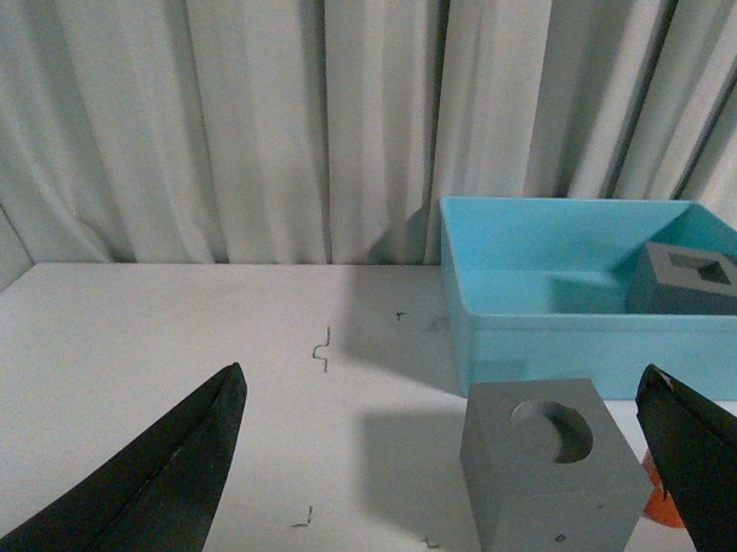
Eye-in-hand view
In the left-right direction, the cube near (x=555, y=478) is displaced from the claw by 8.9cm to the right.
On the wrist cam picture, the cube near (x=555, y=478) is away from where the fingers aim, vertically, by 17.6cm down.
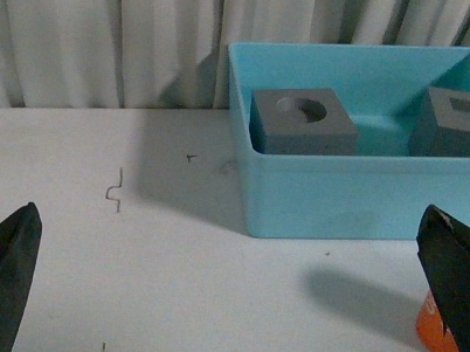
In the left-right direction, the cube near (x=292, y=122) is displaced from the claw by 10.5cm to the right.
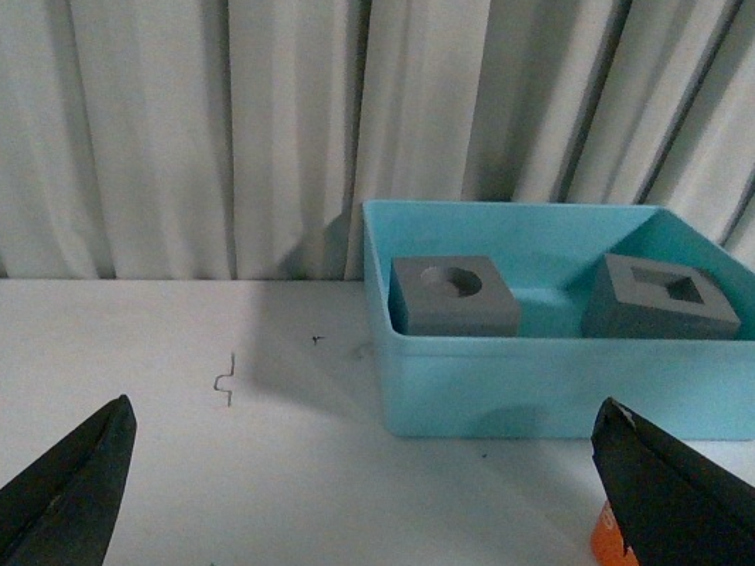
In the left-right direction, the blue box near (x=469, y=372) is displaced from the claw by 11.0cm to the right.
